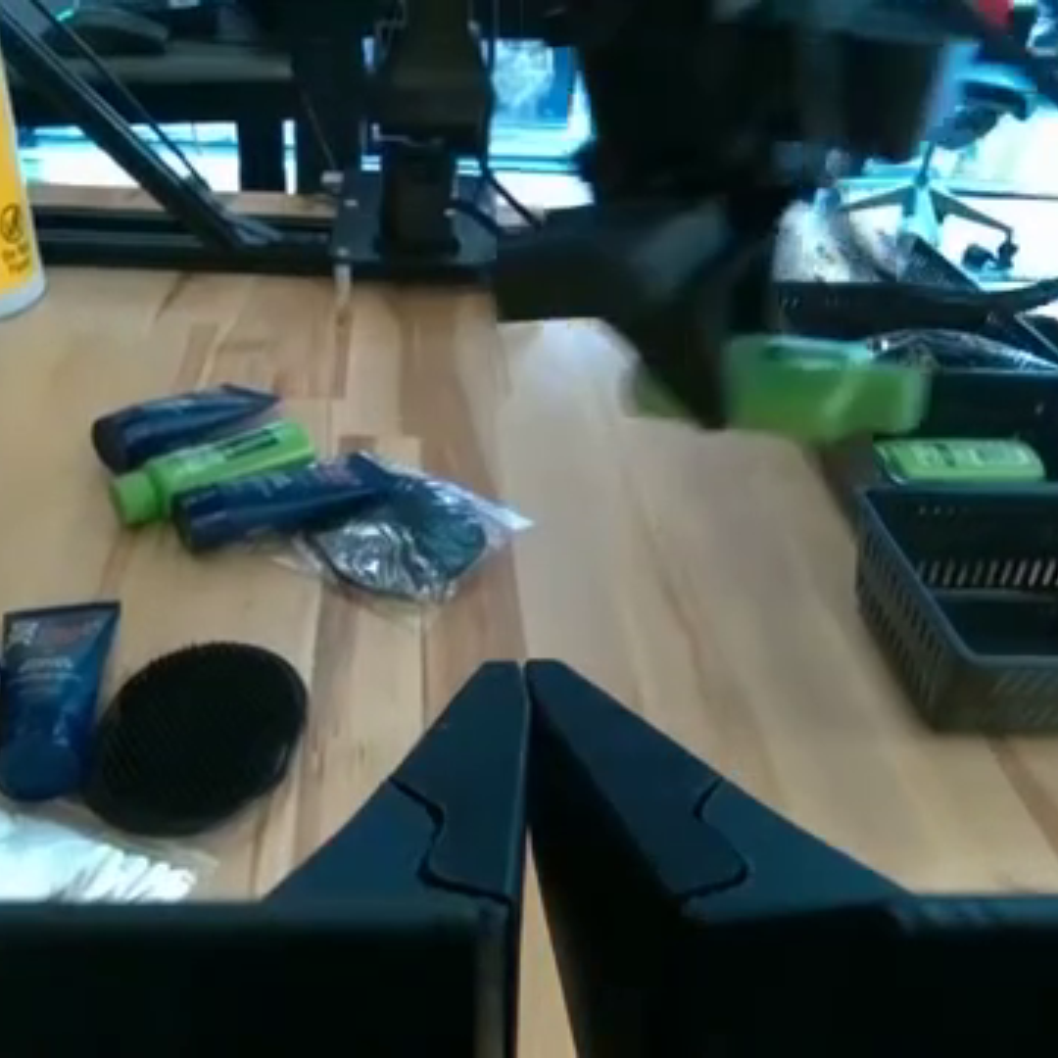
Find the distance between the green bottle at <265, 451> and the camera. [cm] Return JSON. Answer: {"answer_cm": 46.8}
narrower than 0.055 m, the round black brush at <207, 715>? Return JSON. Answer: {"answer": false}
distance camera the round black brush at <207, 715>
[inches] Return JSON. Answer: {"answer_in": 14.0}
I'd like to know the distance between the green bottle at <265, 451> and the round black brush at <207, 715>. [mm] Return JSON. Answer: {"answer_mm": 156}
